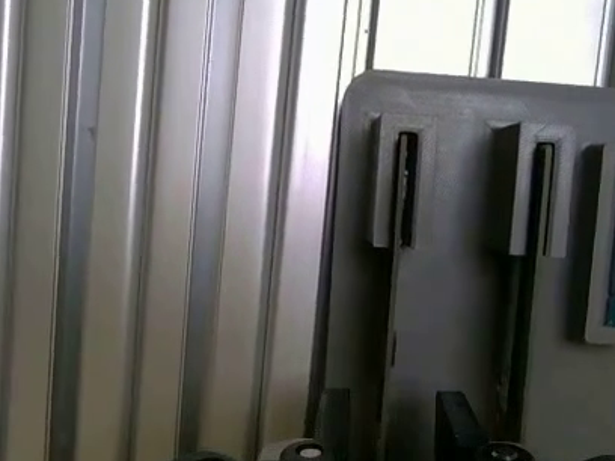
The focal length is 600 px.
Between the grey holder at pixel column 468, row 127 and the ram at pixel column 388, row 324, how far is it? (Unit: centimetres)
~6.3 cm

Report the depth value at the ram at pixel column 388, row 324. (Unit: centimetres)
~16.6 cm

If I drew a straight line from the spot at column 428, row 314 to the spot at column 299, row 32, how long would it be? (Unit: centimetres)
~9.4 cm

